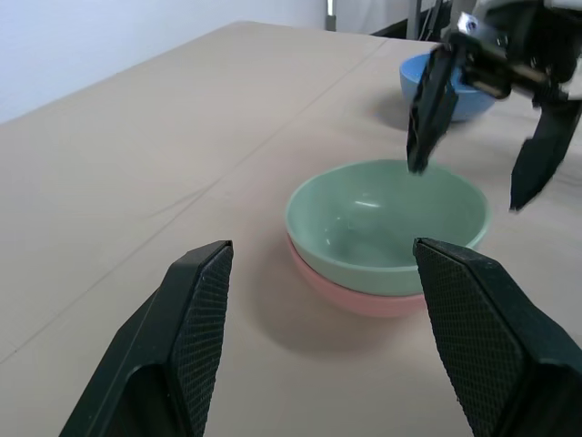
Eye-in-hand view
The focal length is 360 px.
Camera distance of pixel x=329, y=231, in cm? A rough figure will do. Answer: 29 centimeters
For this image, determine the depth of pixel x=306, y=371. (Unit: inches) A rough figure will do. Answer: 8 inches
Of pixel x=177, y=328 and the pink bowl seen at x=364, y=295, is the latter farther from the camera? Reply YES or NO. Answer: YES
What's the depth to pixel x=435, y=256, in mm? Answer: 90 millimeters
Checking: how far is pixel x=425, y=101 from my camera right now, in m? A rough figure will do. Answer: 0.21 meters
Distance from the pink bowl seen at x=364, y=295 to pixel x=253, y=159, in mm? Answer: 225 millimeters
